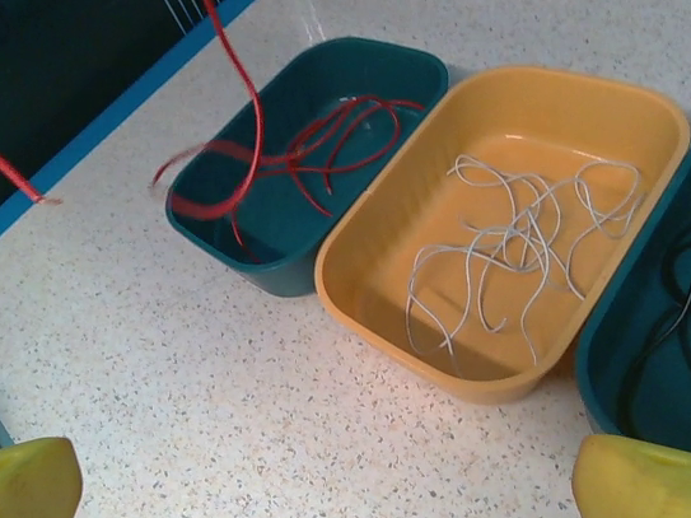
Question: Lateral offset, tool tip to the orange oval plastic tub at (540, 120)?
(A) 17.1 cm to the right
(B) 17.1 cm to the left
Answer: (A) 17.1 cm to the right

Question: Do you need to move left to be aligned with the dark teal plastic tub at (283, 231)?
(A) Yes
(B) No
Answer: (A) Yes

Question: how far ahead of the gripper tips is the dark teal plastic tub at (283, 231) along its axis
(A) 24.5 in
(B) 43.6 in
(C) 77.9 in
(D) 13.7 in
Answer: (D) 13.7 in

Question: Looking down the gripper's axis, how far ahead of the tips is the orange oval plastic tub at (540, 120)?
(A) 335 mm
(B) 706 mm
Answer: (A) 335 mm

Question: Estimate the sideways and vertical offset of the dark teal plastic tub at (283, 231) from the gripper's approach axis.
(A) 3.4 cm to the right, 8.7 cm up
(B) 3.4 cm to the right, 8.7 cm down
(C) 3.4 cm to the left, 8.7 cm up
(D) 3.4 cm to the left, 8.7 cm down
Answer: (D) 3.4 cm to the left, 8.7 cm down

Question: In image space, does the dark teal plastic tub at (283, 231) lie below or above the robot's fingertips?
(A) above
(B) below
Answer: (A) above

